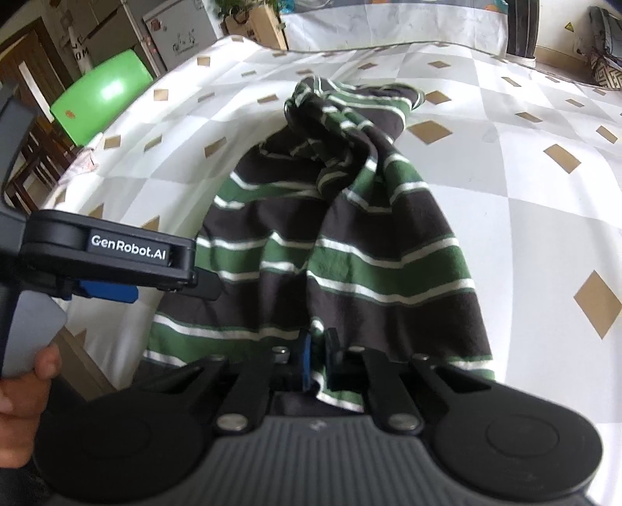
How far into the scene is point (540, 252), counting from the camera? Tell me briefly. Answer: Somewhere near 18 cm.
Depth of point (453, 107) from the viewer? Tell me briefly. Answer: Approximately 38 cm.
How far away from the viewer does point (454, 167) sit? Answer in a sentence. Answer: It's 25 cm away.
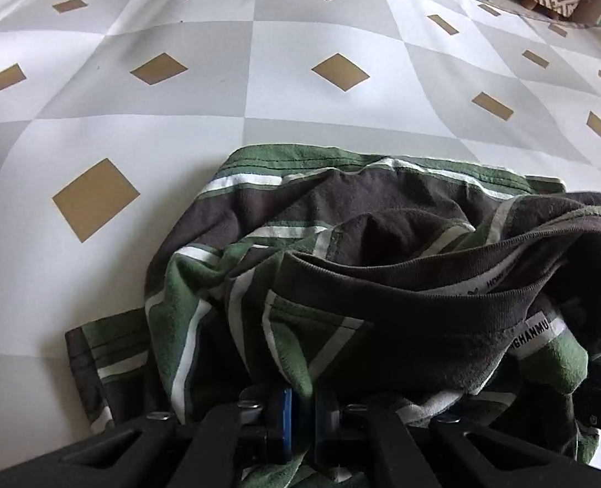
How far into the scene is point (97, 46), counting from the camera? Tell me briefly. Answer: Somewhere near 37 cm.
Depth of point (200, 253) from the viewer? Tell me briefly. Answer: Approximately 17 cm.
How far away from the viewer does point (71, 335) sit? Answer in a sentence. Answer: It's 16 cm away.
